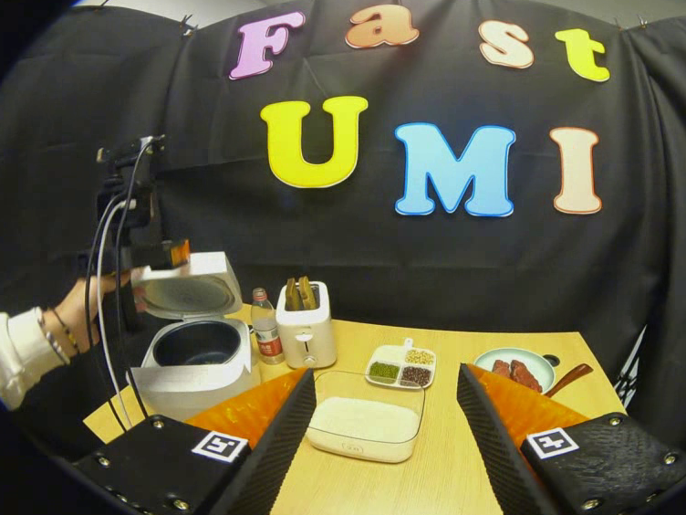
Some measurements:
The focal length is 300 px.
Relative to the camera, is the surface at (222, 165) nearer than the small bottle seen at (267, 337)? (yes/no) no
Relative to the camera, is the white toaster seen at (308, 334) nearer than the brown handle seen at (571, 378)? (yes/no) no
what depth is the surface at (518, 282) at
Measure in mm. 759 mm
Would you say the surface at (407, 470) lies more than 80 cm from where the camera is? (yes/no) no
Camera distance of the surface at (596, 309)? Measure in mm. 684 mm
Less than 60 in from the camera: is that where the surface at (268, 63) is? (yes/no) yes
